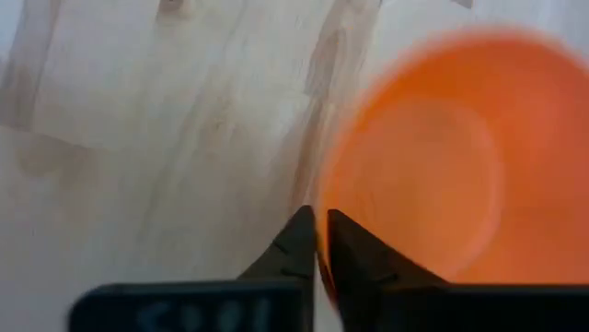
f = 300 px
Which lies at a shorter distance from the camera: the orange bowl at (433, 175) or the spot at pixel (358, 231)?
The spot at pixel (358, 231), by the look of it.

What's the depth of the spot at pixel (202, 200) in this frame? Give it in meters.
The camera is 0.125 meters from the spot at pixel (202, 200).

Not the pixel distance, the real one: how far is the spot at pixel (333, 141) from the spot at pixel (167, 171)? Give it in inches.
Best guess: 2.8 inches.

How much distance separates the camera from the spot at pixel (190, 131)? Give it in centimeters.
12.2 centimeters or so.

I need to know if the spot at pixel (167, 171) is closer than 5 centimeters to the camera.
No

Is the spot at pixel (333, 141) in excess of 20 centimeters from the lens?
No

